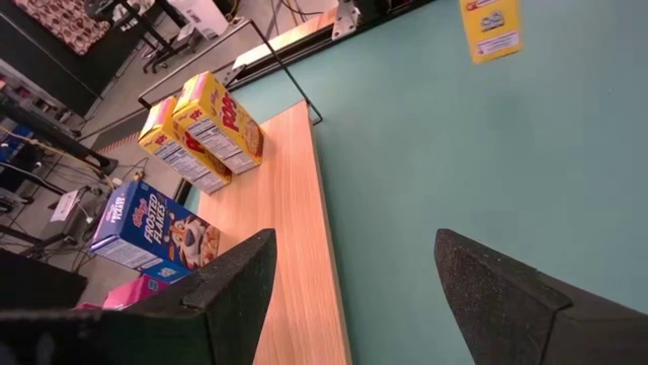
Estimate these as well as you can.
**Please state the horizontal and vertical adjustment that aligns the gripper's axis with the pink box located at (134, 292). (in metres)**
left by 0.146 m; down by 0.093 m

**Where does the yellow box located at (169, 143) sit, left or right, with respect to the gripper?**
left

**What's the camera depth reading for the yellow box located at (169, 143)? (in metres)**
about 0.400 m

**Along the gripper's pointing direction, how far is the fingertip plane from the small blue cardboard cereal box located at (154, 237)? (in metres)**
about 0.188 m

**Measured only along the gripper's pointing direction, how far away from the fingertips is the pink box located at (134, 292)? (in metres)**
about 0.092 m

